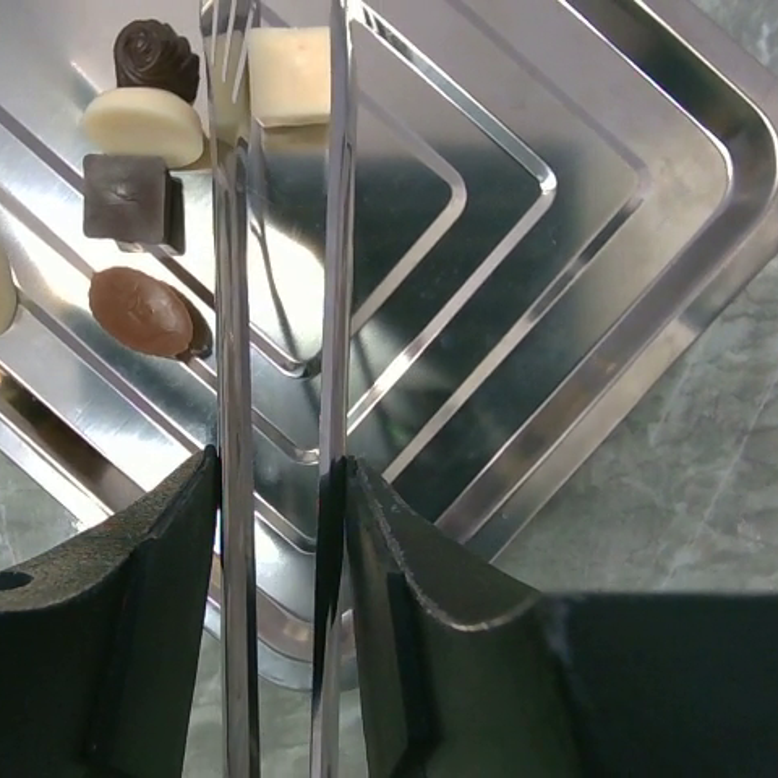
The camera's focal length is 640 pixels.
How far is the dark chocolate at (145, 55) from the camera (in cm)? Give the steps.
True size ≈ 2.7 cm
Endpoints: (113, 48), (199, 67)
Size in pixels = √((199 - 113)² + (67 - 48)²) = 88 px
Distance from the camera = focal length × true size / size in pixels = 640 × 2.7 / 88 = 19.6 cm
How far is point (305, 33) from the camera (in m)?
0.191
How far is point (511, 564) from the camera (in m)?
0.225
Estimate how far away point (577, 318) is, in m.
0.217
